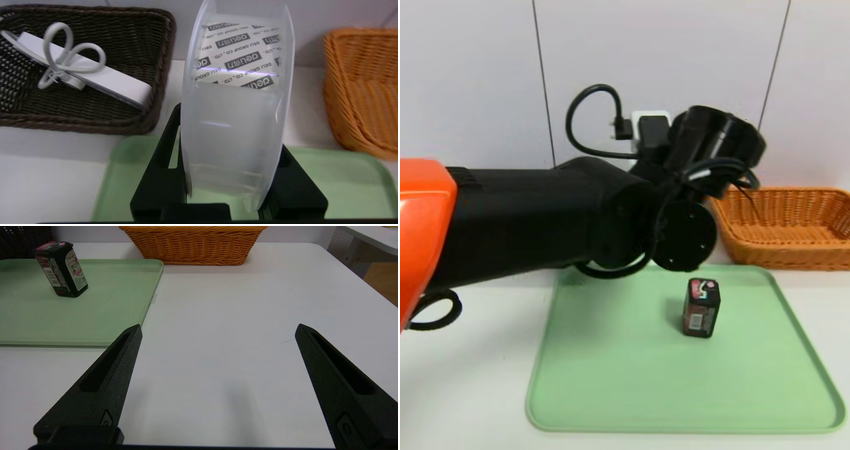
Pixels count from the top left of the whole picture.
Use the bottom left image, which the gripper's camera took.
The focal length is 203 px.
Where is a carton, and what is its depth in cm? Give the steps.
Position in the image: (62, 269)
Opposite edges: (46, 276), (78, 262)
Size in pixels = √((78 - 46)² + (276 - 262)²) = 35 px
True size ≈ 5.5 cm
Distance from the camera = focal length × true size / size in pixels = 203 × 5.5 / 35 = 31.9 cm
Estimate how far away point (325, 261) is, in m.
0.472
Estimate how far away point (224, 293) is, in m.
0.362
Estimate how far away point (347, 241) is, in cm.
80.0
